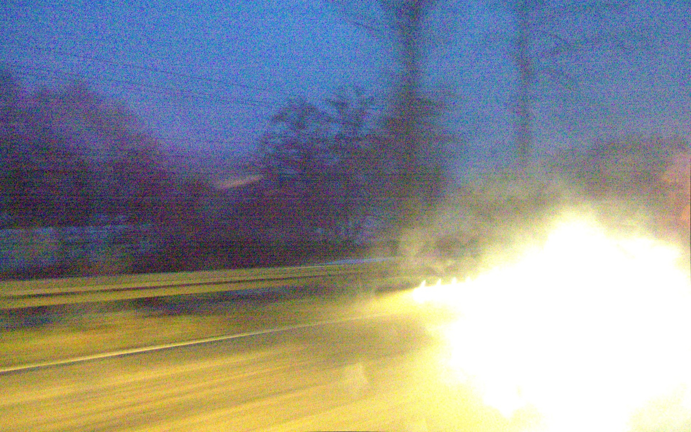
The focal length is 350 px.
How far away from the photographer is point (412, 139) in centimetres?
1190

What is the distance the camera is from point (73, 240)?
34.8 metres

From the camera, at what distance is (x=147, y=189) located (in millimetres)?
37074

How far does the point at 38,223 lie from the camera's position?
122ft

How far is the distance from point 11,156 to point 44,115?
5117 millimetres

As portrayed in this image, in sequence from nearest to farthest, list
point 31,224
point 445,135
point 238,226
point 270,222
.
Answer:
point 445,135
point 238,226
point 270,222
point 31,224

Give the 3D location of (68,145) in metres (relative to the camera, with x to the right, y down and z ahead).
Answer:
(-25.61, -6.42, 32.41)

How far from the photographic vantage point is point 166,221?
30280 millimetres

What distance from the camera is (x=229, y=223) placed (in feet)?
109

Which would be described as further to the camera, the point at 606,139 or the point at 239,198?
the point at 239,198

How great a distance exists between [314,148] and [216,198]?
18.2m

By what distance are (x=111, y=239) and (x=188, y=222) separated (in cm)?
1570

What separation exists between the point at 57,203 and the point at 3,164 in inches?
214

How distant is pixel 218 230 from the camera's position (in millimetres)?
36935

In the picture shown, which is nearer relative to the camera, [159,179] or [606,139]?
[606,139]

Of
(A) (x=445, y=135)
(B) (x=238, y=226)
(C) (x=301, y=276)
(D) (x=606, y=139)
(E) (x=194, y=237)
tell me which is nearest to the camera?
(C) (x=301, y=276)

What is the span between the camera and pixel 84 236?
1465 inches

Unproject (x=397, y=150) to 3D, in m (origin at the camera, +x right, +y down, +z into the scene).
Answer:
(1.49, -1.96, 10.59)

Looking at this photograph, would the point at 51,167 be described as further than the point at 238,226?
Yes

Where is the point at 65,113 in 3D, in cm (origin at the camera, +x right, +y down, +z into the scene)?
(-2726, -973, 3419)

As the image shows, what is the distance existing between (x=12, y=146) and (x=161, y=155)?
12.4 m

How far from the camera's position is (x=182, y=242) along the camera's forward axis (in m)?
29.8

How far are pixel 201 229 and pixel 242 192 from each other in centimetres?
907
